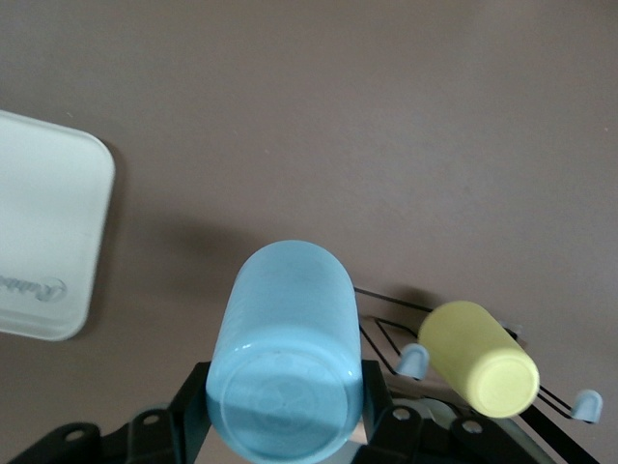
[request] By the rule that equal-sized things look smaller with distance, which of two equal-sized objects at these positions would seem largest, the yellow cup at x=484, y=364 or the light blue cup at x=284, y=386?
[reply] the light blue cup
[request] Nudging the yellow cup at x=484, y=364 so it sits further from the image's vertical centre line means moving it which way, right or left?
[reply] right
[request] Camera's view: is rightward or leftward the way to push the yellow cup at x=484, y=364 so it ends up touching the light blue cup at x=284, y=386?
[reply] leftward
[request] Suppose the light blue cup at x=284, y=386 were placed in the yellow cup at x=484, y=364's spot. Would it appear smaller in the camera image than it does now?
[reply] yes
